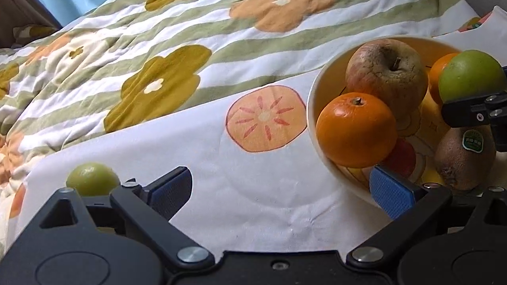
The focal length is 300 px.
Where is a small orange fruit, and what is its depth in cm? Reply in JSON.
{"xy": [357, 134], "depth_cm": 19.0}
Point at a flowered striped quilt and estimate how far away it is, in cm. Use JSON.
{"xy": [260, 16], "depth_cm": 76.6}
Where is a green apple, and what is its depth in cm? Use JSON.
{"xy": [471, 73], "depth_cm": 16.5}
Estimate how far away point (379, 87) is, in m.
0.220
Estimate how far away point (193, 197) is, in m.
0.246
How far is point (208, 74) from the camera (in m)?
0.619
